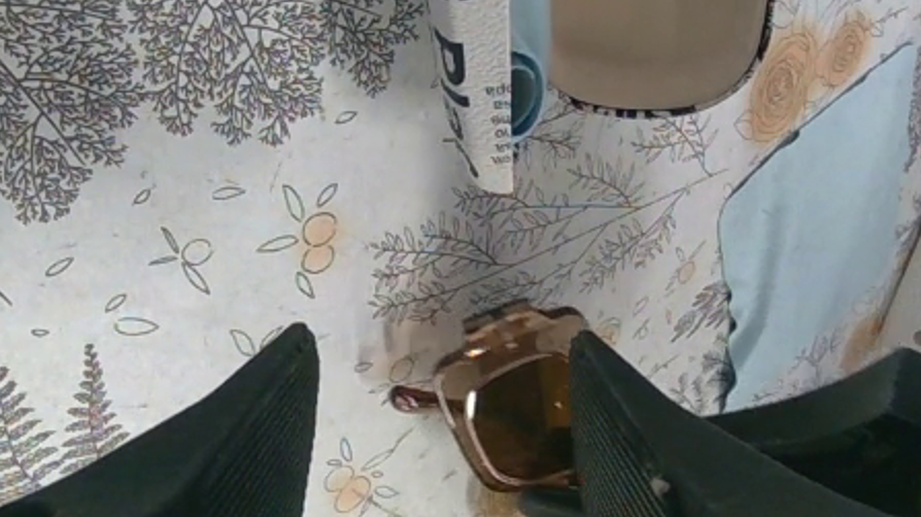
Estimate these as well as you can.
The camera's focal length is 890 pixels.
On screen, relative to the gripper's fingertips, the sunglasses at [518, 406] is lower.
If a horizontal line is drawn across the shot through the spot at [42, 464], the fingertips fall above it.
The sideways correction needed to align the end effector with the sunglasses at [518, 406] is 2 cm right.
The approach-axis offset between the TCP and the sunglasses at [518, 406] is 4 cm.
